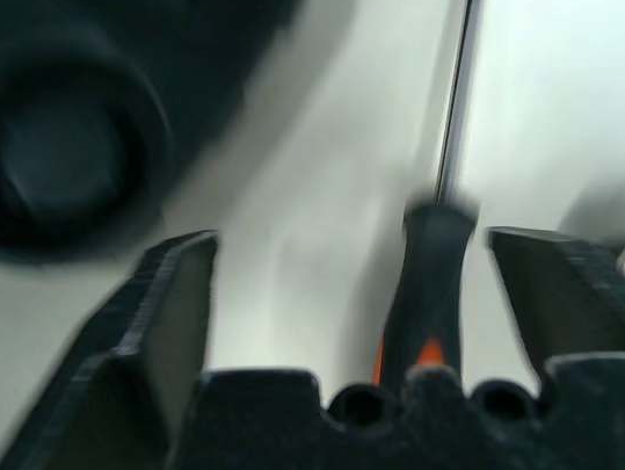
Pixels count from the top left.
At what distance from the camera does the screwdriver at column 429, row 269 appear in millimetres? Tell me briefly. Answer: It's about 145 mm away.
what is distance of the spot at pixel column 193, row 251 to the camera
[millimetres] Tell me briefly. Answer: About 85 mm from the camera.
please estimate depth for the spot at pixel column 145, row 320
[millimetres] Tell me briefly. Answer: Around 63 mm.
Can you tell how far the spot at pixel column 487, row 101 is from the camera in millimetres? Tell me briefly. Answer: Approximately 169 mm.
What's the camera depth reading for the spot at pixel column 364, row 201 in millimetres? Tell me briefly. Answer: I'd say 157 mm.
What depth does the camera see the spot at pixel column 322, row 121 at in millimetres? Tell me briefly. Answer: Around 162 mm.
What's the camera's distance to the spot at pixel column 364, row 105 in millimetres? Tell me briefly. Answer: Close to 165 mm.
